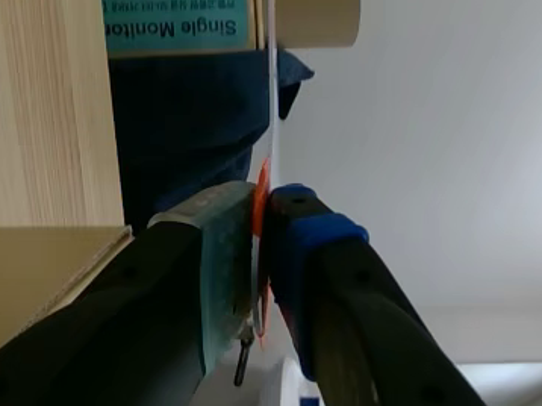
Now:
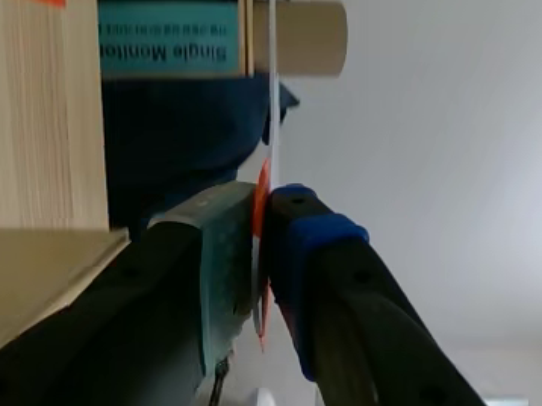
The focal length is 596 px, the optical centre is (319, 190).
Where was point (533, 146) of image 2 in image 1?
out of view
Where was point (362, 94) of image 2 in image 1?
[379, 61]
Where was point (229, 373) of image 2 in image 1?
[254, 342]
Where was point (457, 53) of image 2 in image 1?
[476, 15]
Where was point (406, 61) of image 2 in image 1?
[423, 25]
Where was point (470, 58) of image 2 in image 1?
[489, 20]
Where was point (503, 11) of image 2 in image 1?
out of view
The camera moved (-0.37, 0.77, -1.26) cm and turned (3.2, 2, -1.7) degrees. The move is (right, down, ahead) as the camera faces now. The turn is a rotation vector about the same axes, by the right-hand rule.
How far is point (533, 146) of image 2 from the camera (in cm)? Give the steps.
In image 1: out of view, so can't triangulate
Depth ≈ 140.3 cm
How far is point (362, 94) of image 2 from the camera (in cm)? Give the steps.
In image 1: (379, 61)
Lens distortion: small
Corrected for the turn = (379, 61) rotated by (-3.2, -2, 1.7) degrees = (361, 97)
Shift in y = 97 - 94 = 3 px, too small to triangulate
Depth ≈ 128.0 cm
